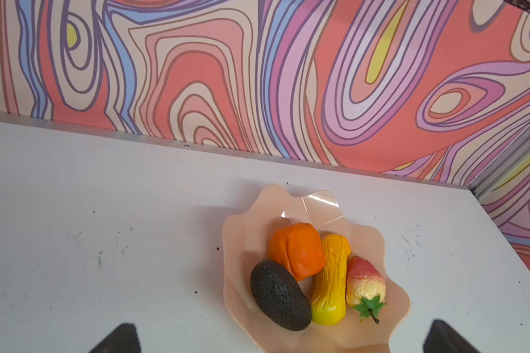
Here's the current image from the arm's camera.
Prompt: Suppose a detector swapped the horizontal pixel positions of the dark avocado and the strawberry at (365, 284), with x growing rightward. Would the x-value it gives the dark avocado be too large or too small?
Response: Too large.

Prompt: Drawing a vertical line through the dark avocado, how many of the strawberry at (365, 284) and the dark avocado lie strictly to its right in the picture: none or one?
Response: One.

